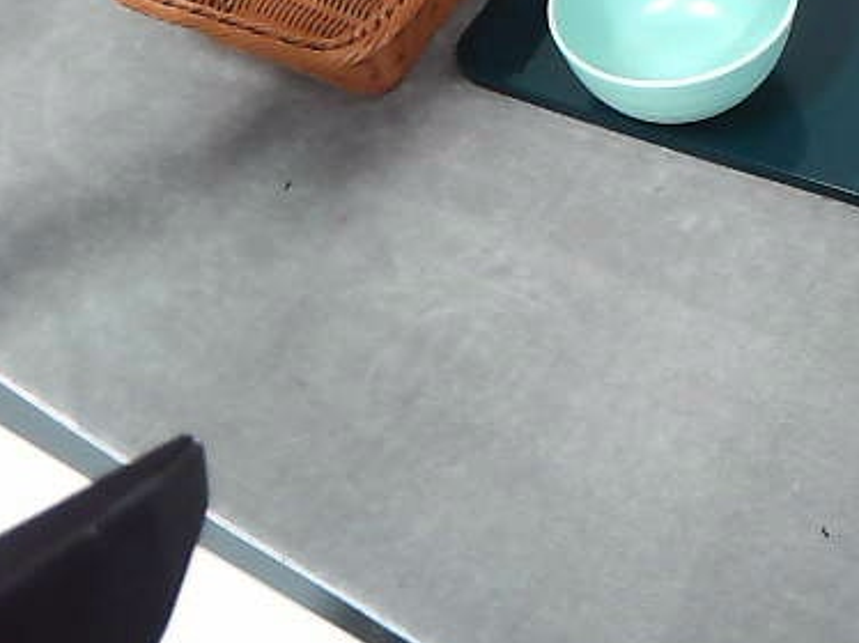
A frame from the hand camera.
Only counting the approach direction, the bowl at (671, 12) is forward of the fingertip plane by 44.1 cm.
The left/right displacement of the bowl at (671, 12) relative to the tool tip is 4.5 cm to the right.
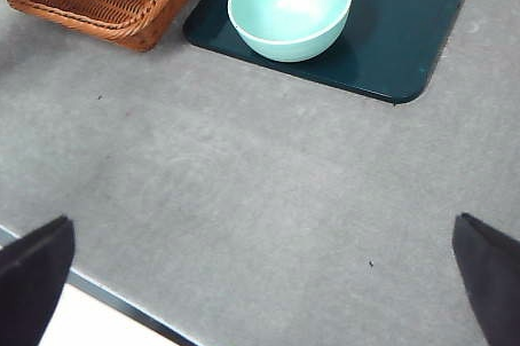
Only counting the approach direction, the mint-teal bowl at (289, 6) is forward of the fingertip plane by 44.1 cm.
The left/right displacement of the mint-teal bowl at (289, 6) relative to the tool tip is 2.7 cm to the right.
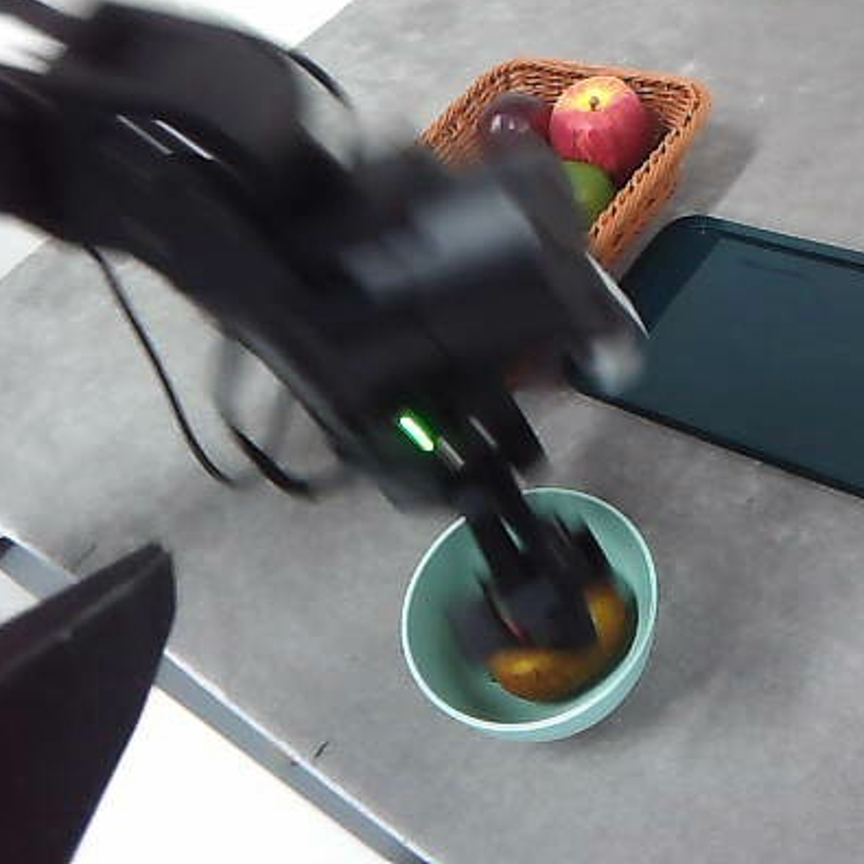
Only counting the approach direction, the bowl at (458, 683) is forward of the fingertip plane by 26.4 cm.
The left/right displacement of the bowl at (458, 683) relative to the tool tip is 3.6 cm to the left.
